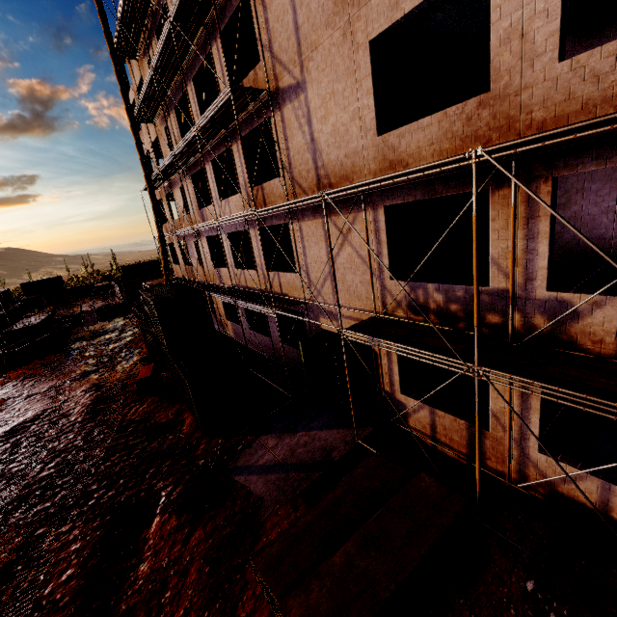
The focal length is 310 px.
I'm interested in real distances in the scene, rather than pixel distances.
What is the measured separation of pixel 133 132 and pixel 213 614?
24078 millimetres

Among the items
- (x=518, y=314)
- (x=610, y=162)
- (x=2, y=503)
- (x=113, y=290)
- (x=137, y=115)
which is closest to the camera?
(x=610, y=162)

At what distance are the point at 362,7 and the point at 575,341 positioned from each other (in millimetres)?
9222

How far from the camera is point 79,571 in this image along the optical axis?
26.1ft

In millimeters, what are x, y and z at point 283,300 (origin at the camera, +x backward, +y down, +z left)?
(-14219, -378, 1133)

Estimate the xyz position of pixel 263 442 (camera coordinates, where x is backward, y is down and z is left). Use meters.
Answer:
(-11.41, 4.97, 1.66)

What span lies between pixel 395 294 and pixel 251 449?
754 centimetres

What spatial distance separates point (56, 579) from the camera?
25.8 feet

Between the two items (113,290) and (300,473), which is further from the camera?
(113,290)

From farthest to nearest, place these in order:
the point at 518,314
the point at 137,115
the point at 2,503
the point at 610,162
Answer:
the point at 137,115
the point at 2,503
the point at 518,314
the point at 610,162

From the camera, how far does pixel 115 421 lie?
14898mm

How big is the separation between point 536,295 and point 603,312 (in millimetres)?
1087

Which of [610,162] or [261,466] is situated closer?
[610,162]

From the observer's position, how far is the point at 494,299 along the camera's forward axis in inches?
283

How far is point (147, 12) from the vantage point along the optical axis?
1836cm

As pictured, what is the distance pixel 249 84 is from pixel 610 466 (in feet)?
52.5

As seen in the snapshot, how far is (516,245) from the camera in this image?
650 cm

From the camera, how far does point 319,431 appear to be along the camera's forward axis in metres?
11.3

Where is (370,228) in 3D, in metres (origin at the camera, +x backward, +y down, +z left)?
(-9.52, -2.48, -1.92)

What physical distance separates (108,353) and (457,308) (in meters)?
27.1

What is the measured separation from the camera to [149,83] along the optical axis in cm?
1722

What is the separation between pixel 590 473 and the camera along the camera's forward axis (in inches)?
262

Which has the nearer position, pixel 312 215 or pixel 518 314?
pixel 518 314
